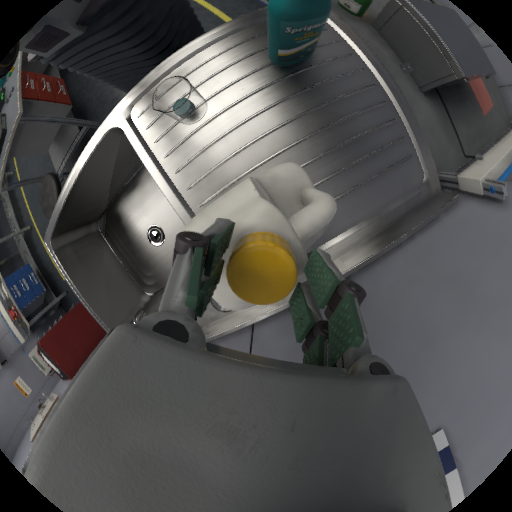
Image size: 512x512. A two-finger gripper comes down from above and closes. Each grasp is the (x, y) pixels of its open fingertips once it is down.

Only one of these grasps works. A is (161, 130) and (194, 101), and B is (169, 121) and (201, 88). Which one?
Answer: B

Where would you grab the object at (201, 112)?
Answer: [[174, 126], [205, 86]]

